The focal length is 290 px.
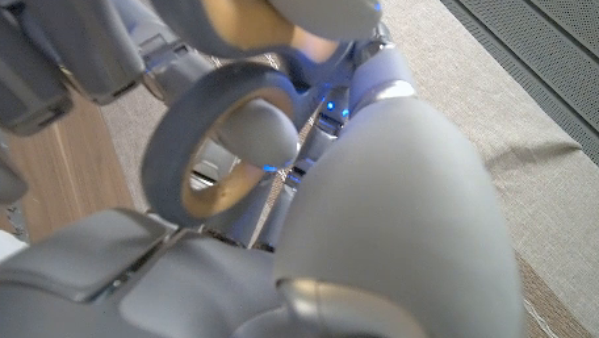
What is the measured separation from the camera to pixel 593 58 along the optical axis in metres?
1.04

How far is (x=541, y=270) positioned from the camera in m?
0.49

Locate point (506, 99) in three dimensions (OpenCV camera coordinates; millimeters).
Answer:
(449, -139, 618)

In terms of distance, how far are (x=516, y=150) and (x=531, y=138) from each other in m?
0.04

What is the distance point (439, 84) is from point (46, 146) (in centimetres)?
70.1

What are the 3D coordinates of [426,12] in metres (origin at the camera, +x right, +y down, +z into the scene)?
(0.313, -0.354, 0.716)

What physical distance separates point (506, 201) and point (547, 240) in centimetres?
8.9

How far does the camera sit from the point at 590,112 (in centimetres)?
110.6

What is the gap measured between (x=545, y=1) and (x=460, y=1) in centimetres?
35.5

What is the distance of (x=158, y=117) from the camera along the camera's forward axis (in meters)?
0.65

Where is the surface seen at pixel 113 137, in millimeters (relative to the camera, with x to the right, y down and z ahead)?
(-391, -60, 637)

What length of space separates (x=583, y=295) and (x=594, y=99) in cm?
99.4

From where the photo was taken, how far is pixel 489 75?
0.64 m

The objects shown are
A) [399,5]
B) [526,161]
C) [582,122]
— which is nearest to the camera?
[526,161]

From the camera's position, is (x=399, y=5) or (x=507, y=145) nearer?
(x=507, y=145)

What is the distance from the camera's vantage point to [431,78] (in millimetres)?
646

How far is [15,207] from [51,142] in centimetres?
15.6

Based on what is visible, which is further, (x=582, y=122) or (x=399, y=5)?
(x=582, y=122)

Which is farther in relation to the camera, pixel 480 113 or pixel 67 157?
pixel 480 113

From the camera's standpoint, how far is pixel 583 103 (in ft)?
3.66

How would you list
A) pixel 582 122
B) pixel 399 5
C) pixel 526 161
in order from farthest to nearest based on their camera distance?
1. pixel 582 122
2. pixel 399 5
3. pixel 526 161

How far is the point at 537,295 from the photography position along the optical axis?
0.48 metres

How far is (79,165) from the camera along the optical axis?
0.46 meters
